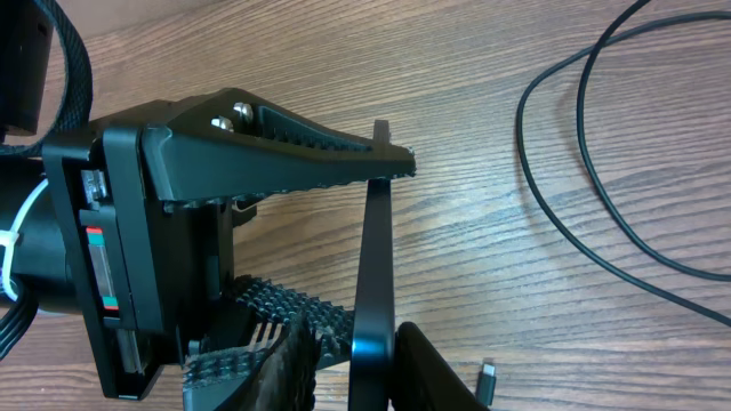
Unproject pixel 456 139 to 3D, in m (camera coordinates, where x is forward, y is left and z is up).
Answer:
(0.314, -0.080, 0.054)

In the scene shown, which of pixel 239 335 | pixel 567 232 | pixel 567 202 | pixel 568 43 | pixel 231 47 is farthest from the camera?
pixel 231 47

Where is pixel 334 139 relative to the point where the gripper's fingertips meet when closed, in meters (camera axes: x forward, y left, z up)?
(0.039, 0.010, 0.058)

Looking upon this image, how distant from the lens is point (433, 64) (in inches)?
13.11

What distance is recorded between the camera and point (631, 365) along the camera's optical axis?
25.2cm

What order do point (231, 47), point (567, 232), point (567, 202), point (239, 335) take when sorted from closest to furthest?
point (239, 335), point (567, 232), point (567, 202), point (231, 47)

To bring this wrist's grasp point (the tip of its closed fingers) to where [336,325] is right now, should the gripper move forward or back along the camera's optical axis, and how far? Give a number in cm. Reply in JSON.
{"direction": "forward", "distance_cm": 6.8}

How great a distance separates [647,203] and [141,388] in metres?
0.326

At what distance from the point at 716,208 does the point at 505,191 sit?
14.0 cm

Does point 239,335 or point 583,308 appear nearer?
point 239,335

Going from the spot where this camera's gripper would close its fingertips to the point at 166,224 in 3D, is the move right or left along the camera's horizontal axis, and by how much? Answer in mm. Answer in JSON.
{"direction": "left", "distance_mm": 60}

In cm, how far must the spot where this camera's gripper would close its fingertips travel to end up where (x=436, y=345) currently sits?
21.2

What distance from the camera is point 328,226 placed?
327 millimetres

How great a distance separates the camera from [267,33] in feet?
1.267

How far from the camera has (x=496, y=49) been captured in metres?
0.321

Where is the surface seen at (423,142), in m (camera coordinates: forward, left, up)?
(0.321, -0.053, 0.053)

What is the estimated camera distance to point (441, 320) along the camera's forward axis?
0.288 meters

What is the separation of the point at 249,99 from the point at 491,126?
23.0 cm

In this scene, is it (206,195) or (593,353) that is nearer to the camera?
(206,195)

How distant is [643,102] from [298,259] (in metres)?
0.305

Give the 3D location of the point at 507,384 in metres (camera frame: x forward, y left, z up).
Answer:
(0.268, -0.106, -0.131)

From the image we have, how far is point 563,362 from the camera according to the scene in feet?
0.860

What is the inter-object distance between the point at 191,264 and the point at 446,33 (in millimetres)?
299

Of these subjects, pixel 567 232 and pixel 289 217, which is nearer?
pixel 567 232

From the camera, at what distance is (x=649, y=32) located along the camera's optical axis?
29.3 cm

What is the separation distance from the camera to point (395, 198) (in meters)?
0.317

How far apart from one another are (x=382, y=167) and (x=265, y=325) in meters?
0.094
